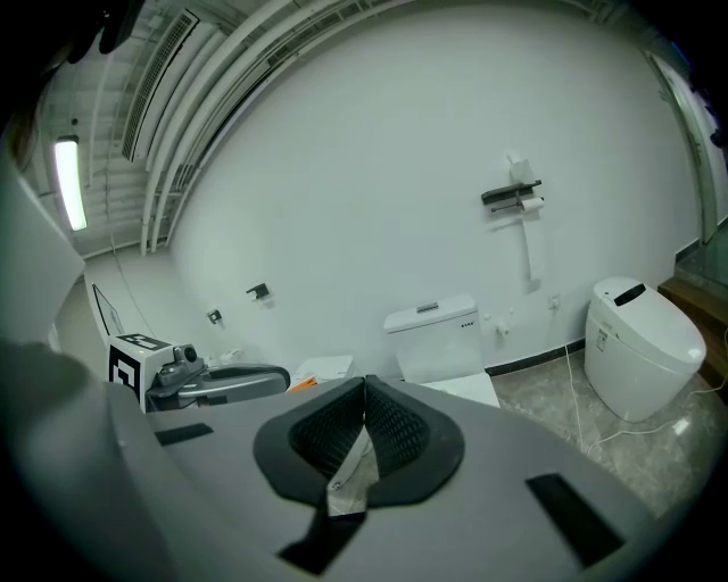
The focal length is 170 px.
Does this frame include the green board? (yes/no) No
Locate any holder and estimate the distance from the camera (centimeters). column 510, row 193, 58 cm
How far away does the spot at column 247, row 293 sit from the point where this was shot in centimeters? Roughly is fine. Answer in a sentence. The camera is separated from the spot at column 247, row 293 by 140 cm.
